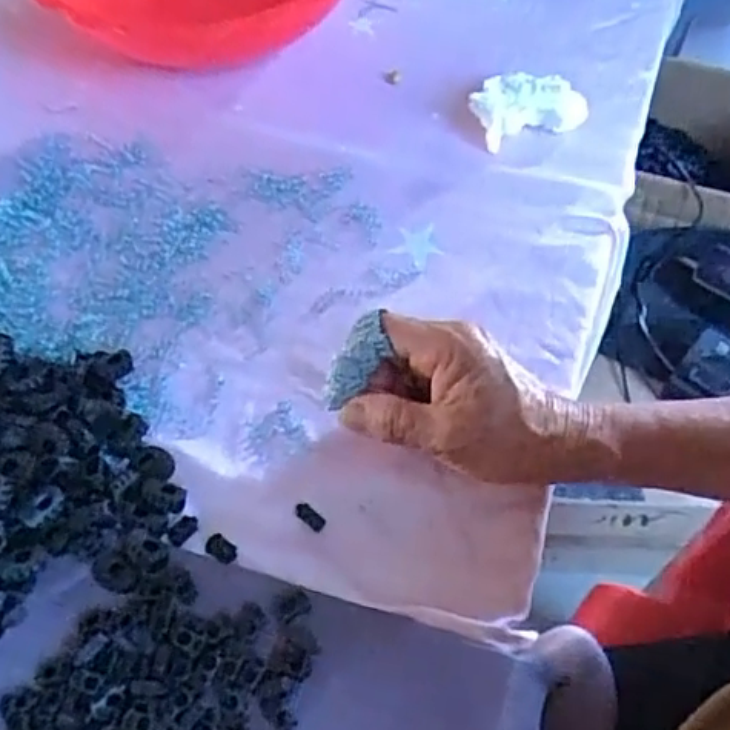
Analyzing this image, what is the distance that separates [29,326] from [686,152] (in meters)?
0.866

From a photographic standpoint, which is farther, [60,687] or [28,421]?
[28,421]

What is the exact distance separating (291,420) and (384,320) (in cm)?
9.2

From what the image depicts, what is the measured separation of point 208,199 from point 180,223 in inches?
1.01

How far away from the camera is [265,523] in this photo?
1.378 ft

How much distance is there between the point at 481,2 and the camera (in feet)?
2.102

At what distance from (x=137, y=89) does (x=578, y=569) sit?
649 mm

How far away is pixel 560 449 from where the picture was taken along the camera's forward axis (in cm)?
38.3

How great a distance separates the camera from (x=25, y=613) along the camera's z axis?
15.52 inches

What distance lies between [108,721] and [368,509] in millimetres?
143

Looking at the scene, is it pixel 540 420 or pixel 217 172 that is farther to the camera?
pixel 217 172

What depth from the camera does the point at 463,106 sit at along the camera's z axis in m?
0.570

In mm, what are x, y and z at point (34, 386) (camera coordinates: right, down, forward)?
(-169, 10, 449)

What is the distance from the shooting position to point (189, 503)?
42.7 cm

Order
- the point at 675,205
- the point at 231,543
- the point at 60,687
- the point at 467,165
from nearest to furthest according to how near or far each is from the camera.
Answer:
the point at 60,687, the point at 231,543, the point at 467,165, the point at 675,205

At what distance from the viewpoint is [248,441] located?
0.446 metres

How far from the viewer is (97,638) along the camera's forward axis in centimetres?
38.5

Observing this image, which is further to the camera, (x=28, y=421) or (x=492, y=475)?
(x=28, y=421)

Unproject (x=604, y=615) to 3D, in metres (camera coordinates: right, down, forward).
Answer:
(0.164, 0.170, 0.583)

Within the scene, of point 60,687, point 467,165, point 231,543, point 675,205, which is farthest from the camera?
point 675,205

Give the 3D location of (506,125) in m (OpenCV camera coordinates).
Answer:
(0.092, -0.155, 0.546)

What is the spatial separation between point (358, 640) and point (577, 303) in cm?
22.2

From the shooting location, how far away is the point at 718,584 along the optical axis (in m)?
0.558
